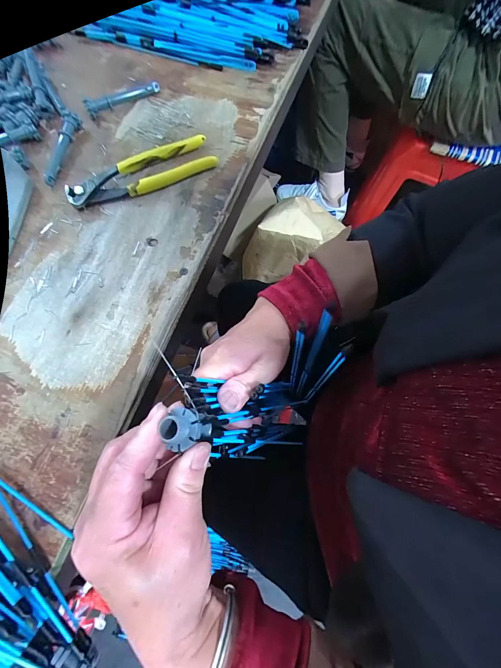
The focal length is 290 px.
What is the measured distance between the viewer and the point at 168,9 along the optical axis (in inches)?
16.62

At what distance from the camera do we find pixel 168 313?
279mm

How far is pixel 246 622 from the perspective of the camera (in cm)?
17.2

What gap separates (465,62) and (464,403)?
75.5cm

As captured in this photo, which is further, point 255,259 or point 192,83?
point 255,259

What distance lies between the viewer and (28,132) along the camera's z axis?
0.349 m

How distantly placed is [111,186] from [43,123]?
0.153 meters

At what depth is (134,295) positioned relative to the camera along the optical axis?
0.946 ft

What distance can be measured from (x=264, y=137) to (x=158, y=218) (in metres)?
0.170

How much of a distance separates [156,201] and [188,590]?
341 millimetres

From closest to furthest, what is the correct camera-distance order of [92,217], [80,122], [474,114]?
[92,217], [80,122], [474,114]

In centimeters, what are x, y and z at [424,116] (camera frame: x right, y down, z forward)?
(38.2, -47.7, 63.2)

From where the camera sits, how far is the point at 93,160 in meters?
0.348

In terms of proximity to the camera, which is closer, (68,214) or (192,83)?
(68,214)

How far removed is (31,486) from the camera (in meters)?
0.235

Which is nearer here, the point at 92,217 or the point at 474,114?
the point at 92,217

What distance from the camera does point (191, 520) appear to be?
15.4 centimetres

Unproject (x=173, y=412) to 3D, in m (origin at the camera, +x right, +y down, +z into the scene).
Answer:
(-0.045, 0.045, 0.167)

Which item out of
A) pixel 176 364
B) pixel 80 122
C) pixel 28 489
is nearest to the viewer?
pixel 28 489

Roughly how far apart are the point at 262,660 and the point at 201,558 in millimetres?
76

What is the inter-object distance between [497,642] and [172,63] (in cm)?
61.7

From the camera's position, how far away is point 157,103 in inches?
15.11

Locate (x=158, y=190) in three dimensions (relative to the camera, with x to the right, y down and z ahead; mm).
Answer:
(-105, -163, 326)
